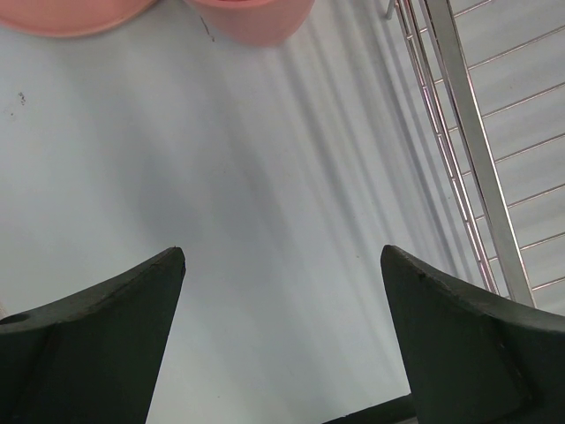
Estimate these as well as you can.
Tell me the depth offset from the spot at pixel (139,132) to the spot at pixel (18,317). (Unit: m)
-0.163 m

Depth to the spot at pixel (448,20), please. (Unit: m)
0.120 m

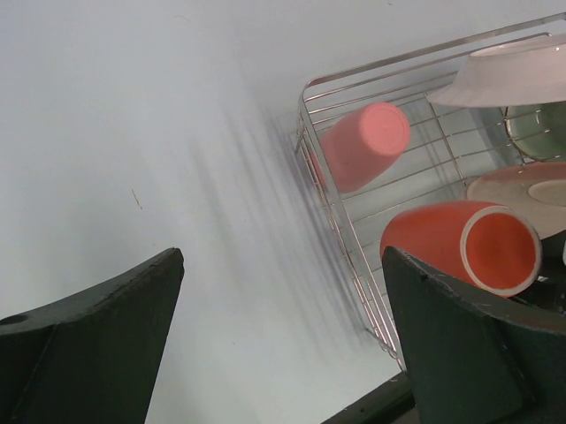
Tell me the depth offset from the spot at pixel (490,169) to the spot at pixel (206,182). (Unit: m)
-0.087 m

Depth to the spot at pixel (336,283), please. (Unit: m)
0.411 m

